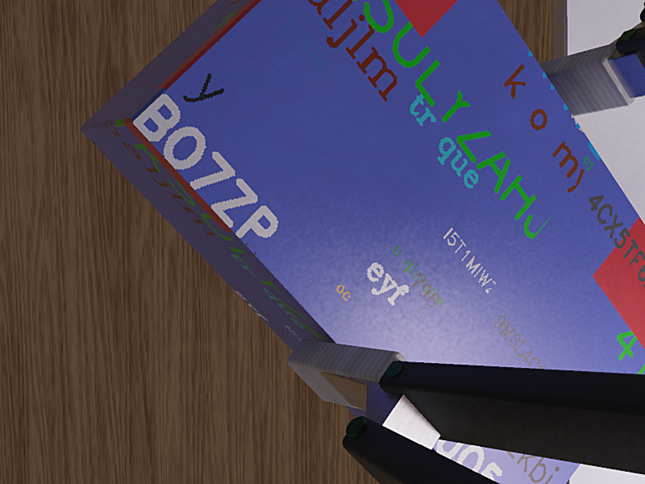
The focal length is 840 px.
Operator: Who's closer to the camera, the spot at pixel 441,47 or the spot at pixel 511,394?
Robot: spot at pixel 511,394
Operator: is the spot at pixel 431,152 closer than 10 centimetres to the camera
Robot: No
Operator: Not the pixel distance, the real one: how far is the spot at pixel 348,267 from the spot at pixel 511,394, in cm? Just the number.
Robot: 6.7
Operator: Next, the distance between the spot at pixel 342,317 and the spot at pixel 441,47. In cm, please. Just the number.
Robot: 7.3
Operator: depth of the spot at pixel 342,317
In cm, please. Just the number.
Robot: 20.7
